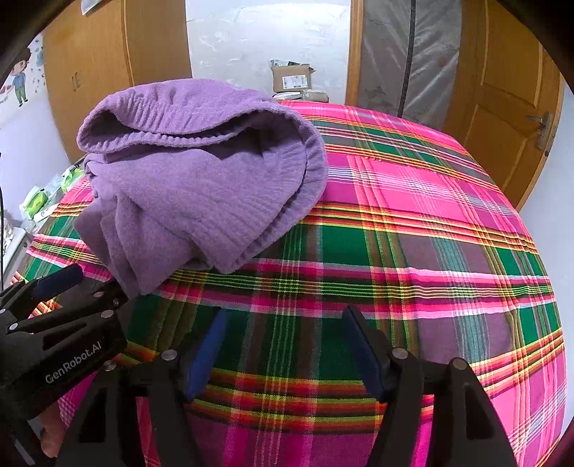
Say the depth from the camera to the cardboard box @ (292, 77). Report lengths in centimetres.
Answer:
~88.0 centimetres
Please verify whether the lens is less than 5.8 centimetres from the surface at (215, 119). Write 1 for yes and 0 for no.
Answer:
0
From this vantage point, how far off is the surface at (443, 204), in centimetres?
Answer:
~19.7 centimetres
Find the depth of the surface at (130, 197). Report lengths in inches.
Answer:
~3.4 inches
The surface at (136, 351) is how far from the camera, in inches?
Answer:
~4.2 inches
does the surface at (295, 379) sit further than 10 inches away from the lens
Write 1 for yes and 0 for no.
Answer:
0
